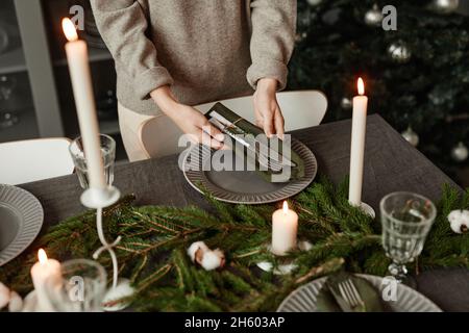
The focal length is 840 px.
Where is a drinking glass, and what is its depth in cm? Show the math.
Position in the image: (404, 228)
Edge pixels: (397, 279), (410, 193)
Span in pixels = √((410 − 397)² + (279 − 193)²) = 87 px
True span ≈ 14.0 cm
Depth = focal length × true span / span in pixels = 840 × 14.0 / 87 = 135.2 cm
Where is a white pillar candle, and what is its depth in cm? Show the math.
Position in the image: (83, 104)
Edge pixels: (69, 19), (100, 187)
Span in pixels = √((100 − 69)² + (187 − 19)²) = 171 px
True span ≈ 24.0 cm
Depth = focal length × true span / span in pixels = 840 × 24.0 / 171 = 117.9 cm
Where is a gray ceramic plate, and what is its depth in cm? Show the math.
Position in the image: (398, 305)
Edge pixels: (286, 299), (440, 309)
Span in pixels = √((440 − 286)² + (309 − 299)²) = 154 px
True span ≈ 24.5 cm
Depth = focal length × true span / span in pixels = 840 × 24.5 / 154 = 133.6 cm
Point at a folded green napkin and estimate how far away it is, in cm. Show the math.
Position in the image: (253, 132)
Edge pixels: (211, 108), (300, 178)
Span in pixels = √((300 − 211)² + (178 − 108)²) = 113 px
True span ≈ 22.8 cm
Depth = focal length × true span / span in pixels = 840 × 22.8 / 113 = 169.5 cm
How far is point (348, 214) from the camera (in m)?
1.51
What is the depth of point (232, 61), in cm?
208.8
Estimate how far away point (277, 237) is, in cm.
142.2
